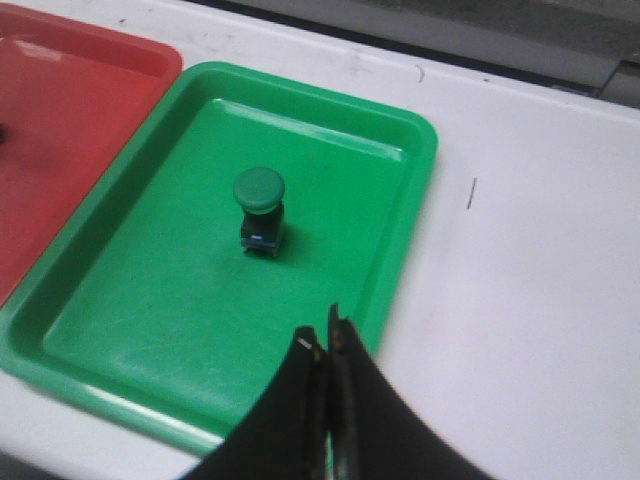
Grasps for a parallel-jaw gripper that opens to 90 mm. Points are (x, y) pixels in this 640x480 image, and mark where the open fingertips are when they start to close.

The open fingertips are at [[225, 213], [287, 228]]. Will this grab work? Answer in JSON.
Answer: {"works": true}

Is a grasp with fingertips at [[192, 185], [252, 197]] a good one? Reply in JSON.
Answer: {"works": false, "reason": "finger_hits_object"}

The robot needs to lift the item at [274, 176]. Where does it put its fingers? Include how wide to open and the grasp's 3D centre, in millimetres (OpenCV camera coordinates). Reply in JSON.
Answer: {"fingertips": [[222, 214], [299, 206]], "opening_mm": 59, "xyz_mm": [-43, -14, 379]}

